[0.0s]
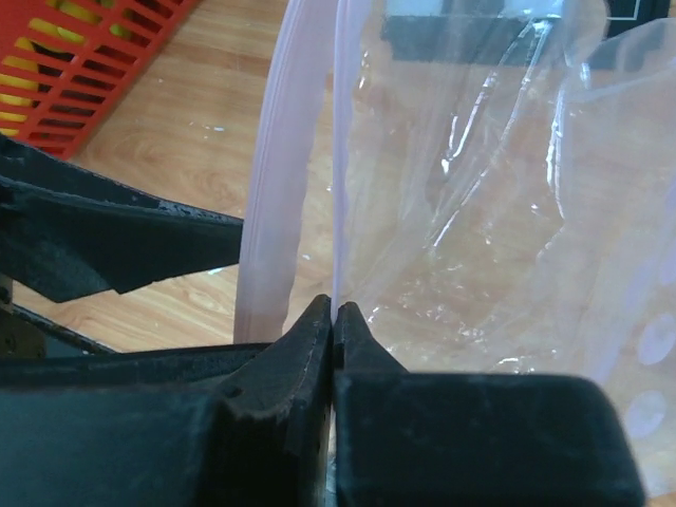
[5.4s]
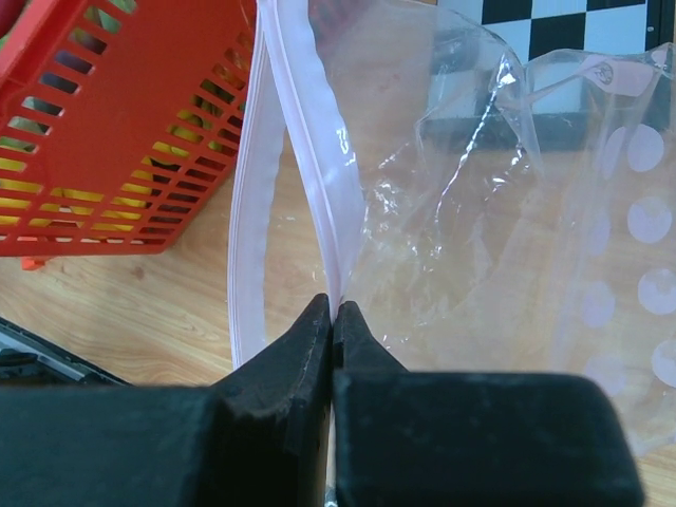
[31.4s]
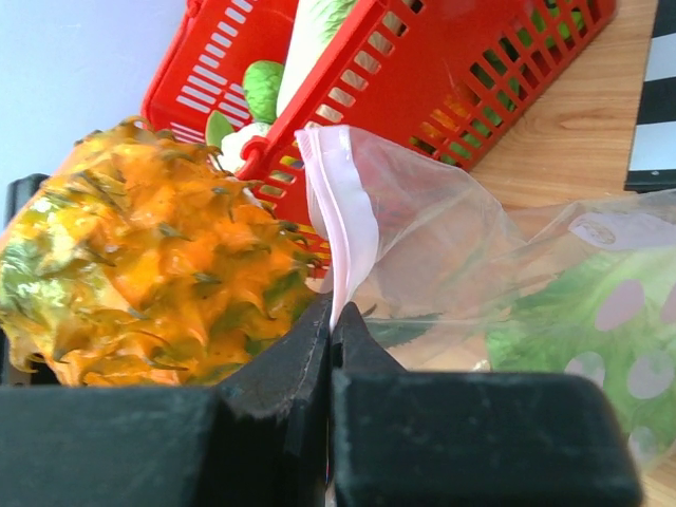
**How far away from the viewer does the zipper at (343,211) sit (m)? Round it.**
From the lens, the zipper at (343,211) is about 0.13m away.

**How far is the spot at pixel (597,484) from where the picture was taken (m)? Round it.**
In this image, the depth of the spot at pixel (597,484) is roughly 0.03m.

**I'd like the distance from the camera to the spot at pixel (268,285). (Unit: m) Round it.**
Measured from the camera, the spot at pixel (268,285) is 0.13m away.

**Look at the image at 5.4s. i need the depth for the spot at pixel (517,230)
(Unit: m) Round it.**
Seen from the camera, the spot at pixel (517,230) lies at a depth of 0.33m.

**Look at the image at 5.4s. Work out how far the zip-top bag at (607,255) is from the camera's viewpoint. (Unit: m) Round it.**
Judging by eye, the zip-top bag at (607,255) is 0.31m from the camera.

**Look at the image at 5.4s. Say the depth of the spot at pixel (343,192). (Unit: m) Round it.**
The estimated depth of the spot at pixel (343,192) from the camera is 0.13m.

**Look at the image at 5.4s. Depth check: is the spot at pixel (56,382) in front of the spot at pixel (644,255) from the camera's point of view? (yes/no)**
No

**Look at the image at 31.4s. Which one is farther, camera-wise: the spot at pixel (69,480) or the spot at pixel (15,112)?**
Of the spot at pixel (69,480) and the spot at pixel (15,112), the camera is farther from the spot at pixel (15,112).

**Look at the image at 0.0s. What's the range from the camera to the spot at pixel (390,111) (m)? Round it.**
The distance between the camera and the spot at pixel (390,111) comes out to 0.33m.

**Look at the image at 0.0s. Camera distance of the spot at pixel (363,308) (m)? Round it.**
Measured from the camera, the spot at pixel (363,308) is 0.35m away.

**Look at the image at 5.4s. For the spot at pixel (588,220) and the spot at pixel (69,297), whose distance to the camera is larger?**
Comparing how far the spot at pixel (588,220) and the spot at pixel (69,297) are from the camera, the farther is the spot at pixel (69,297).

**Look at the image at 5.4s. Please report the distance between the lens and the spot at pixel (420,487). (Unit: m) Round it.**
Measured from the camera, the spot at pixel (420,487) is 0.03m away.

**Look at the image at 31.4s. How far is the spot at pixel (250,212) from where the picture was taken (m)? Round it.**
The spot at pixel (250,212) is at a depth of 0.14m.

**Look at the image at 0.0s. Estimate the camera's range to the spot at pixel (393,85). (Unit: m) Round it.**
The spot at pixel (393,85) has a depth from the camera of 0.32m.

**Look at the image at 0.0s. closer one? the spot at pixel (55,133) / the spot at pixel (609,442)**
Of the two, the spot at pixel (55,133) and the spot at pixel (609,442), the one nearest the camera is the spot at pixel (609,442).

